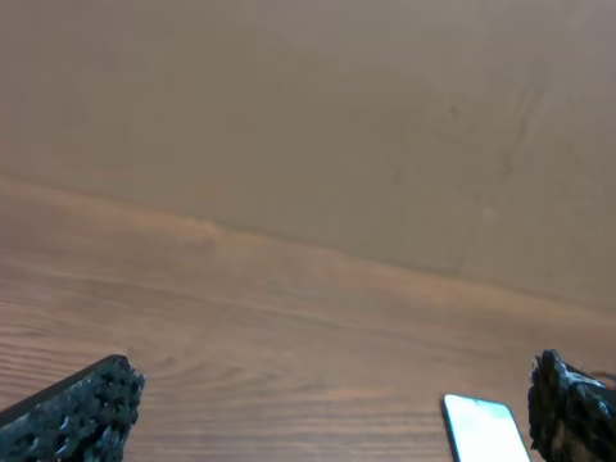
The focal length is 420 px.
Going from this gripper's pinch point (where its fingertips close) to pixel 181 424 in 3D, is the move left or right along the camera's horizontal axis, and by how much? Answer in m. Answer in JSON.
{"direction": "left", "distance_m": 0.108}

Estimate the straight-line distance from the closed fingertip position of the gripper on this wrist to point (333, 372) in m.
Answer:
0.347

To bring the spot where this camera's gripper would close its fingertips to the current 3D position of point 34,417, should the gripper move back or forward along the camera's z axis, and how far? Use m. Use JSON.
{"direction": "back", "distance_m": 0.025}

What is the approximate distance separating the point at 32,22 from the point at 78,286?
12.70 inches

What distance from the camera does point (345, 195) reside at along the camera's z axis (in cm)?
59.6

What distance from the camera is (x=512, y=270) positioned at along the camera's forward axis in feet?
2.108

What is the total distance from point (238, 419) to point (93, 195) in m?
0.407

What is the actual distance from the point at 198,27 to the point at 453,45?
309 millimetres

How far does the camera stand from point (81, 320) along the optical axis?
414 mm

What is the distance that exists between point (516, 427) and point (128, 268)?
450mm

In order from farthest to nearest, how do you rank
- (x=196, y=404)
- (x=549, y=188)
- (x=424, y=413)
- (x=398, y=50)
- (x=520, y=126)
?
(x=549, y=188) > (x=520, y=126) > (x=398, y=50) > (x=424, y=413) > (x=196, y=404)

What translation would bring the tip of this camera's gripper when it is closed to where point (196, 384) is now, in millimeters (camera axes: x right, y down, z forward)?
(-105, 103, 284)

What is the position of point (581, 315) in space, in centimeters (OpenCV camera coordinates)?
(43.9, 13.5, 63.2)

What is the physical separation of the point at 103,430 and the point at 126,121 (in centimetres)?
54.6

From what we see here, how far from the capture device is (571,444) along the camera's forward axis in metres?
0.079

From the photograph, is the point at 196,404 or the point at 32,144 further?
the point at 32,144

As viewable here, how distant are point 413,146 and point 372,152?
5.6 centimetres

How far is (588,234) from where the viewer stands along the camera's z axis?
23.93 inches

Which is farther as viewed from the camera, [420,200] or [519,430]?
[420,200]

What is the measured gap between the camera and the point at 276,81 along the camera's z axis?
529mm

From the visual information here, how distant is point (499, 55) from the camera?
0.499 meters

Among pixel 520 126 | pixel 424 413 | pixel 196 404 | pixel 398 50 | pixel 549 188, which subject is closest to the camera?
pixel 196 404

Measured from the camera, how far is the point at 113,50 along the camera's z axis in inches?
20.61

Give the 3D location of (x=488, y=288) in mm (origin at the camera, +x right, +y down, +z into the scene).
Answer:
(286, 91, 639)

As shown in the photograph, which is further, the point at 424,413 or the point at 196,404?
the point at 424,413

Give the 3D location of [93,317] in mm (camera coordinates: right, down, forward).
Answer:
(-207, 84, 419)

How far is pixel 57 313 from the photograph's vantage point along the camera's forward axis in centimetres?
41.4
